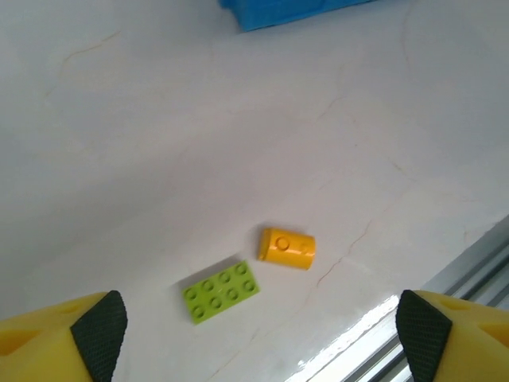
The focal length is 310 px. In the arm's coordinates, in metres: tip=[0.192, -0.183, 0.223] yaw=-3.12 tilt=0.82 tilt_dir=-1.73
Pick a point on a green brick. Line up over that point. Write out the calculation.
Green brick: pixel (221, 290)
Spot straight below the gripper: (218, 306)
Error right in the picture ≈ 0.002 m
Error up in the picture ≈ 0.014 m
Picture right, in the arm's axes = (cos(yaw), sin(yaw)) = (cos(-3.12), sin(-3.12)) = (-1.000, -0.022)
Picture up, in the arm's axes = (-sin(yaw), cos(yaw)) = (0.022, -1.000)
Move = error right × picture right + error up × picture up = 0.002 × (-1.000, -0.022) + 0.014 × (0.022, -1.000) = (-0.002, -0.014) m
Goal = tip + move = (0.192, -0.183) + (-0.002, -0.014) = (0.190, -0.197) m
Distance to move = √((-0.002)² + (-0.014)²) = 0.014 m
Lined up to begin with (within 0.02 m)? 0.014 < 0.02, so yes
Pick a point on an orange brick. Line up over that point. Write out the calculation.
Orange brick: pixel (287, 248)
Spot straight below the gripper: (218, 306)
Error right in the picture ≈ 0.060 m
Error up in the picture ≈ 0.049 m
Picture right, in the arm's axes = (cos(yaw), sin(yaw)) = (cos(-3.12), sin(-3.12)) = (-1.000, -0.022)
Picture up, in the arm's axes = (-sin(yaw), cos(yaw)) = (0.022, -1.000)
Move = error right × picture right + error up × picture up = 0.060 × (-1.000, -0.022) + 0.049 × (0.022, -1.000) = (-0.059, -0.050) m
Goal = tip + move = (0.192, -0.183) + (-0.059, -0.050) = (0.133, -0.233) m
Distance to move = √((-0.059)² + (-0.050)²) = 0.077 m
Lined up to begin with (within 0.02 m)? 0.077 ≥ 0.02, so no
